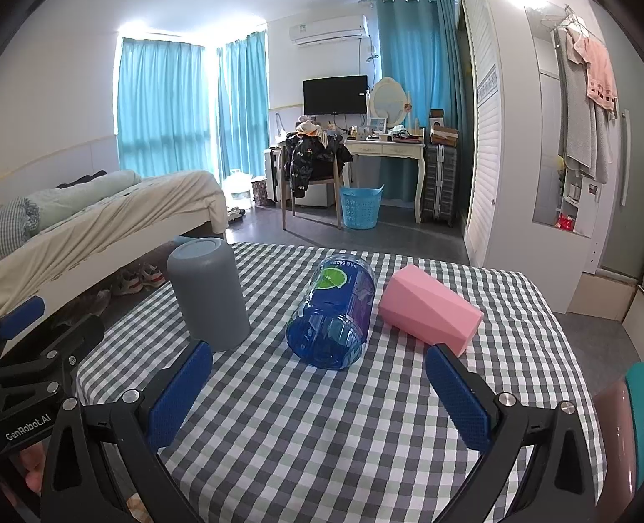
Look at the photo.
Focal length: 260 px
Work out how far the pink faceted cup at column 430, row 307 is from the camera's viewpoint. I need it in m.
About 0.22 m
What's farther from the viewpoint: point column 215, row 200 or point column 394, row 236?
Point column 394, row 236
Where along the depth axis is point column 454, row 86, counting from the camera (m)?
About 1.79 m
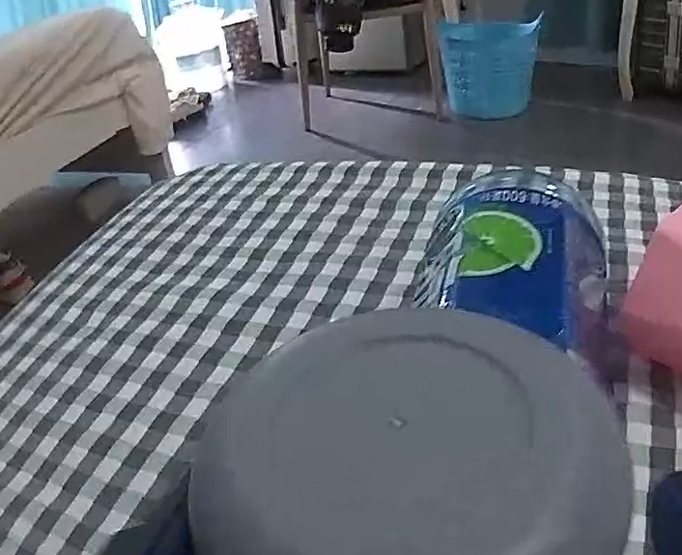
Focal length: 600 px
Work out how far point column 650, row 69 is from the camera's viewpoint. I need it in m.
About 1.90 m
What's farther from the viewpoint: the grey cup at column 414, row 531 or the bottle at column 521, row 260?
The bottle
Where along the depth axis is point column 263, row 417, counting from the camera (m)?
About 0.09 m
